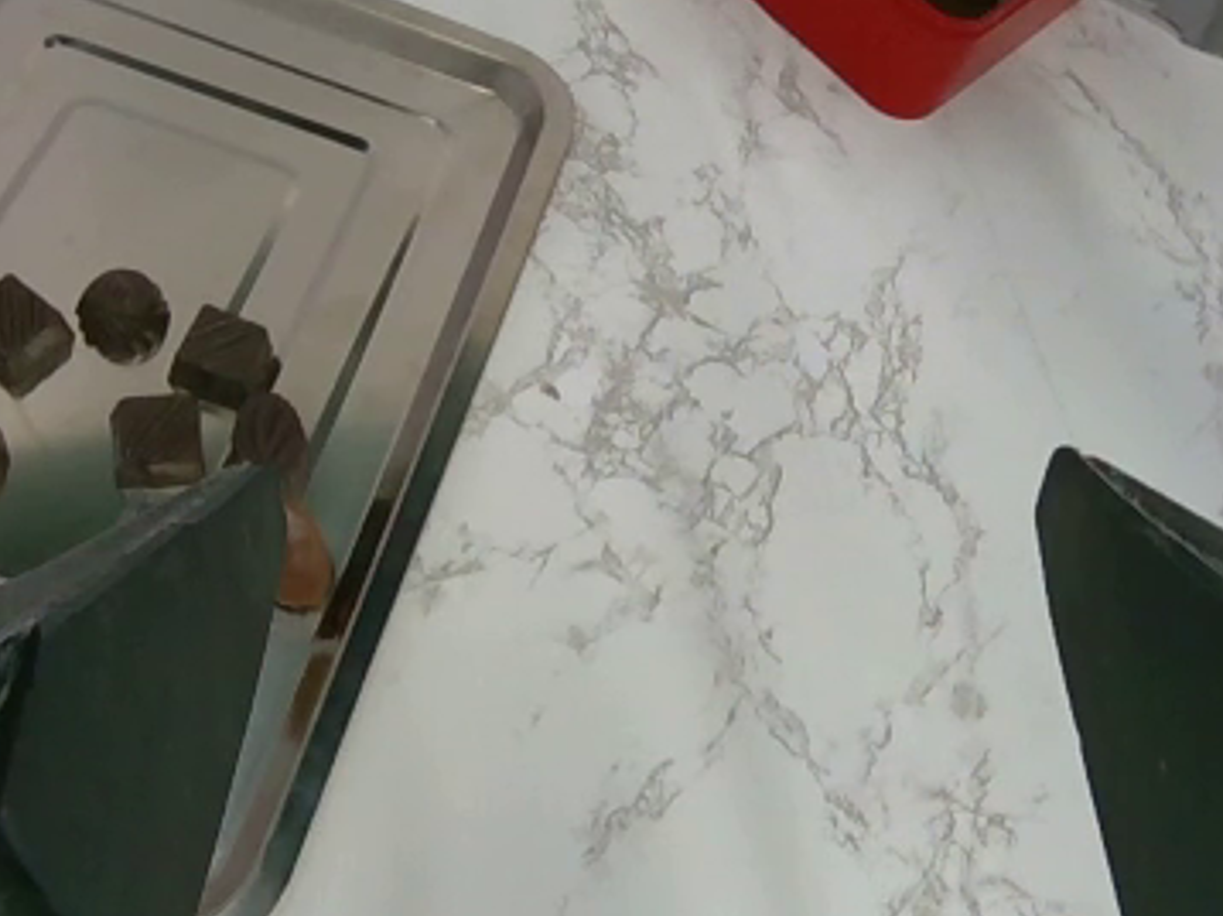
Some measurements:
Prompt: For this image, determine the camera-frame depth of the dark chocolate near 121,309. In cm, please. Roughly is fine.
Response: 43 cm.

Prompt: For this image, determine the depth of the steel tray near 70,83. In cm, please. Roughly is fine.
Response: 48 cm.

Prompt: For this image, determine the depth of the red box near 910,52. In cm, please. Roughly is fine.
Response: 55 cm.

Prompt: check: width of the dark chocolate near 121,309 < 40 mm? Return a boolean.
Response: True

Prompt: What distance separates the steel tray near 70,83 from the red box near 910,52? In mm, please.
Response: 324 mm.

